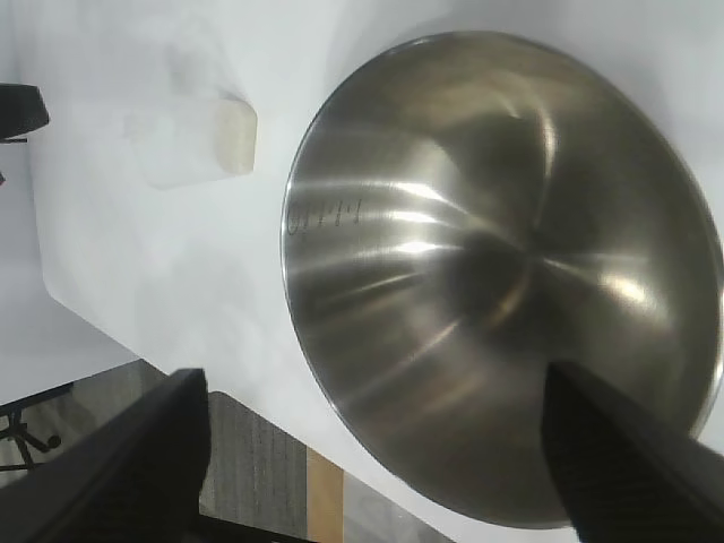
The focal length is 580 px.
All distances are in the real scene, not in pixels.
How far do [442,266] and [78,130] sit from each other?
17.44 inches

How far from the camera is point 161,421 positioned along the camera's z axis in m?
0.097

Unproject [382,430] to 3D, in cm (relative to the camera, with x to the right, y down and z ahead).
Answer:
(0.9, 9.1, 30.8)

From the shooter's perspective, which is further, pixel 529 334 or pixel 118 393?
pixel 118 393

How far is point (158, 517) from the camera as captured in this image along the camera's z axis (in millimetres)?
96

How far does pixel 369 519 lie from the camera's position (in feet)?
1.328

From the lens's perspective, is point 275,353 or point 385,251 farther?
point 275,353

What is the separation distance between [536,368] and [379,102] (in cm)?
16.1

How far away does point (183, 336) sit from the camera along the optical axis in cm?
51.7

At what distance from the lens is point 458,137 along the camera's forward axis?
0.309 meters

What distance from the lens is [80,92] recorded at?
0.578m

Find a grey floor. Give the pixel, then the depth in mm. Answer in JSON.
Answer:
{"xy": [261, 476], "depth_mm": 1689}

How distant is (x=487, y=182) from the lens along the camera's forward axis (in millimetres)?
311

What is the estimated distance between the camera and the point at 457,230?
32.6cm

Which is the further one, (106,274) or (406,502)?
(106,274)

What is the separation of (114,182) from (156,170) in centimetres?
14.5

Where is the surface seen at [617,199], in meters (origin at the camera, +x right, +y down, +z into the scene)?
(0.117, -0.028, 0.273)

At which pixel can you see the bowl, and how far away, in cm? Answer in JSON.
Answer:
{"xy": [498, 273], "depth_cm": 31.6}

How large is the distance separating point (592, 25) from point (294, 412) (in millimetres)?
315
